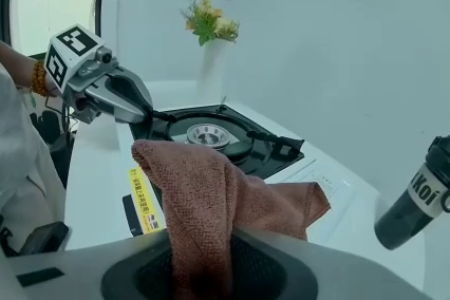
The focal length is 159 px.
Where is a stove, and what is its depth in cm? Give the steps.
Location: (214, 136)
Edges: (158, 115), (300, 160)
Apparent size = √((300 − 158)² + (160 − 115)²) = 149 px
Real size ≈ 22.7 cm
Depth = focal length × real size ÷ apparent size = 159 × 22.7 ÷ 149 = 24.2 cm
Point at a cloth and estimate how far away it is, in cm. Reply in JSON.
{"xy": [202, 195], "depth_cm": 7.8}
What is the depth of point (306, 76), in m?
0.786
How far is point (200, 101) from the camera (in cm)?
53.9
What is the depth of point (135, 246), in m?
0.069
